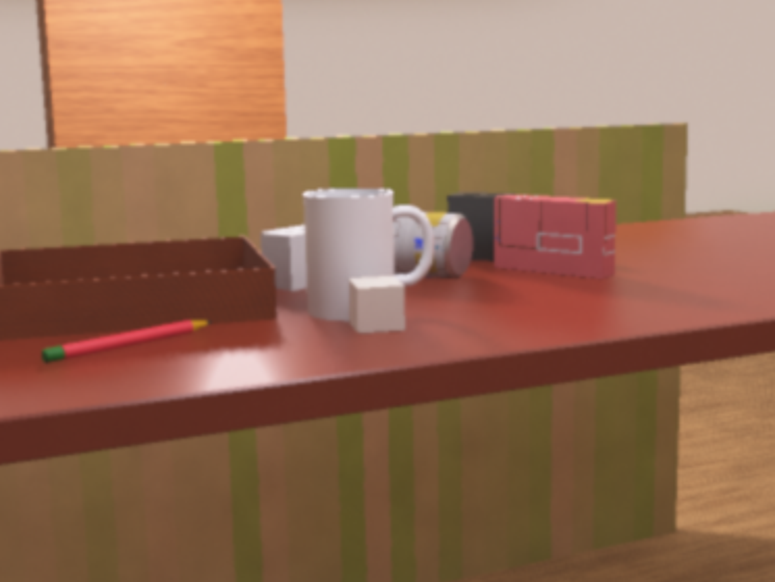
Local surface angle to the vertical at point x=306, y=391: 2 degrees
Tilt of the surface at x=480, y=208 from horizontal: 90 degrees
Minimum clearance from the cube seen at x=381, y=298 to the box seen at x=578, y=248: 260 mm
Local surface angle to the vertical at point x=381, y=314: 0 degrees
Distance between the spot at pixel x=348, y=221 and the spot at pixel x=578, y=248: 292 mm
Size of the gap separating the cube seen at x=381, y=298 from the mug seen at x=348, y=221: 11 mm
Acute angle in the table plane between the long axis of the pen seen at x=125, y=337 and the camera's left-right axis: 44 degrees
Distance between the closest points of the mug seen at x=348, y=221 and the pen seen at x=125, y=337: 89 mm
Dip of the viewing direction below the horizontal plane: 11 degrees
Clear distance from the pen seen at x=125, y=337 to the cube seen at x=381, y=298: 114 mm
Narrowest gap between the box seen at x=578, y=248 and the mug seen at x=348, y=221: 194 mm
